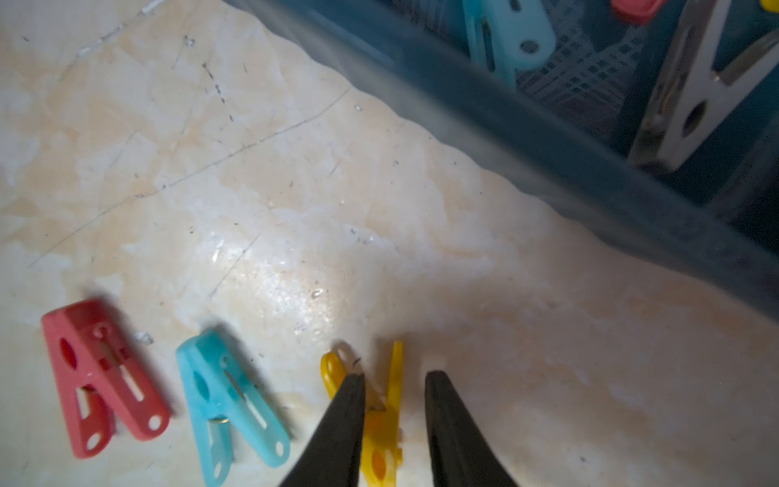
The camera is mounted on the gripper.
best vertical move in the frame to get closer to the yellow clothespin at x=382, y=455: down
The position of the red clothespin at x=98, y=371, relative to the yellow clothespin at x=382, y=455 in the camera's left/right, up/down and forward/back directions, is 10.3 cm to the left, 3.0 cm up and 0.1 cm back.
To reach the blue clothespin at x=223, y=398, the red clothespin at x=98, y=371 would have to move horizontally in the image, toward the right.
